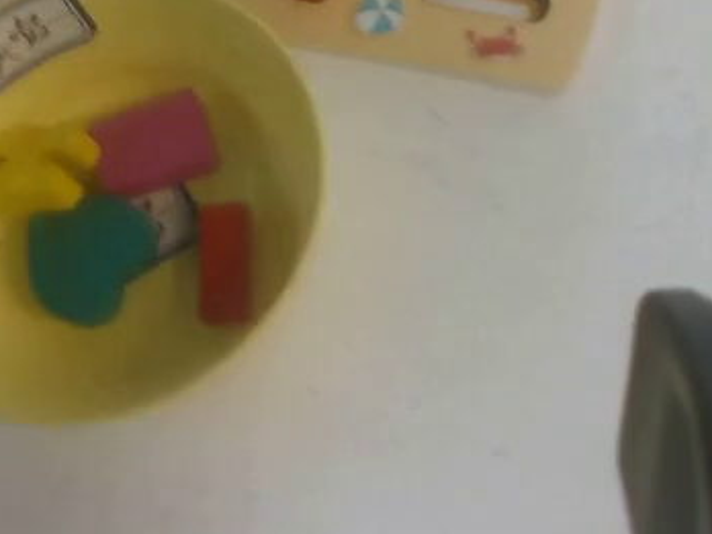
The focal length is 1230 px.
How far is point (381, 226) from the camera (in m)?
0.333
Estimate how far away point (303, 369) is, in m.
0.324
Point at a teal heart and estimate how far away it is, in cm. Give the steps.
Pixel: (86, 250)
Edges: (45, 305), (120, 201)
Size in pixels = √((120 - 45)² + (305 - 201)²) = 128 px
Actual size ≈ 3.5 cm
Depth = focal length × actual size / size in pixels = 1230 × 3.5 / 128 = 33.6 cm
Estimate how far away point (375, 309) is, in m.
0.325
